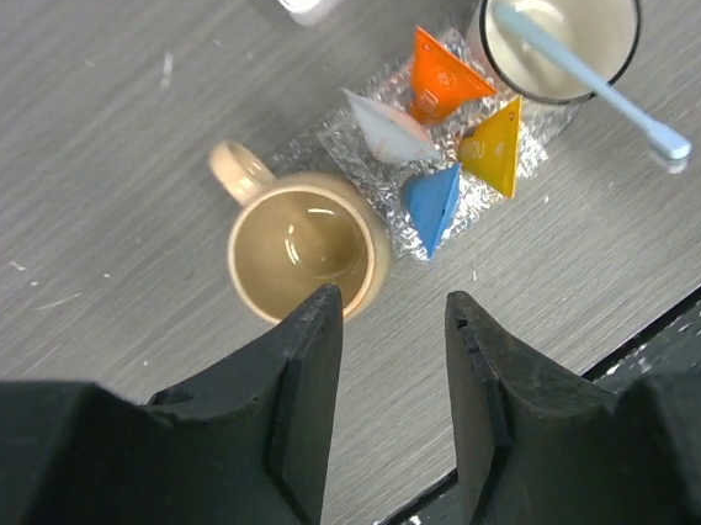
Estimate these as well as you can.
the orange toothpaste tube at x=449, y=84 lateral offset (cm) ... 2.6 right
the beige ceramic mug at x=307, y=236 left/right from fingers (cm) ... 6.5 left
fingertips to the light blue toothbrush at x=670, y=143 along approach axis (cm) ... 10.6
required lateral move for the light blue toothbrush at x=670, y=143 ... right
